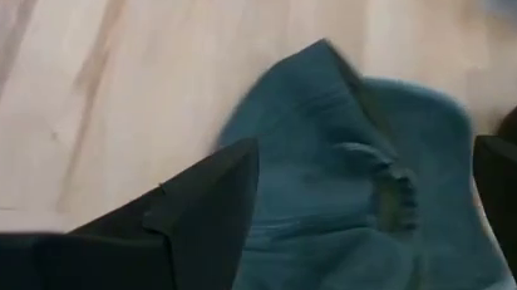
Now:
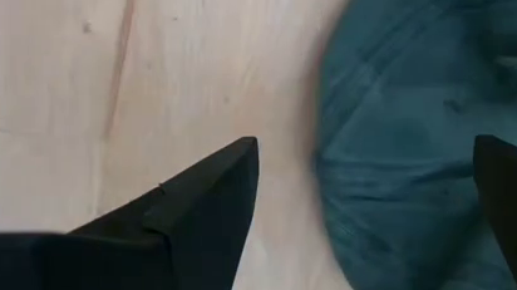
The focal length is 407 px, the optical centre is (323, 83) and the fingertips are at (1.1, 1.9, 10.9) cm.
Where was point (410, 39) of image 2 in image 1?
[279, 134]
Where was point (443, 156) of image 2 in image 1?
[302, 214]
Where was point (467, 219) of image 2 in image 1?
[328, 265]
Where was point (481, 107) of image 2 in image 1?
[326, 178]
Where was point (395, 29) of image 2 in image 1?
[271, 128]
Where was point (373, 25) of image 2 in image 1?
[251, 126]
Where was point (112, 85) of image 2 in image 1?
[68, 173]
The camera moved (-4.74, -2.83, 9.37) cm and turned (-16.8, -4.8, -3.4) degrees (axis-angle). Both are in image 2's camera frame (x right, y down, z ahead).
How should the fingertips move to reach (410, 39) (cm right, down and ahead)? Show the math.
In image 1: (279, 134)
Lens distortion: small
With the camera's turn undone = (279, 134) rotated by (16.8, 4.8, 3.4) degrees = (314, 12)
Disparity in x = 314 - 410 = -96 px
Pixels from centre = 314 - 323 = -9 px
Depth = (focal length * move right - pixels from centre * move ahead) / disparity = (407 * (-4.74) - (-9) * 9.37) / (-96) = (-1929.18 - (-84.33)) / (-96) = -1844.85 / (-96) = 19.2 cm
Right of the camera = (x - centre x) * depth / focal length = (410 - 323) * 19.2 / 407 = 4.1 cm
Down from the camera = (y - centre y) * depth / focal length = (39 - 83) * 19.2 / 407 = -2.1 cm
Offset = (right, down, depth) - fingertips = (4.1, -2.1, 19.2) - (1.1, 1.9, 10.9) = (3.0, -4.0, 8.3) cm
Between the fingers? no
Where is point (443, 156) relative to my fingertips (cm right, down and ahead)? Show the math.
In image 1: (302, 214)
Lens distortion: small
With the camera's turn undone = (302, 214) rotated by (16.8, 4.8, 3.4) degrees = (333, 90)
Disparity in x = 333 - 443 = -110 px
Pixels from centre = 333 - 323 = 10 px
Depth = (focal length * move right - pixels from centre * move ahead) / disparity = (407 * (-4.74) - 10 * 9.37) / (-110) = (-1929.18 - 93.7) / (-110) = -2022.88 / (-110) = 18.4 cm
Right of the camera = (x - centre x) * depth / focal length = (443 - 323) * 18.4 / 407 = 5.4 cm
Down from the camera = (y - centre y) * depth / focal length = (156 - 83) * 18.4 / 407 = 3.3 cm
Offset = (right, down, depth) - fingertips = (5.4, 3.3, 18.4) - (1.1, 1.9, 10.9) = (4.3, 1.4, 7.5) cm
Between the fingers? no
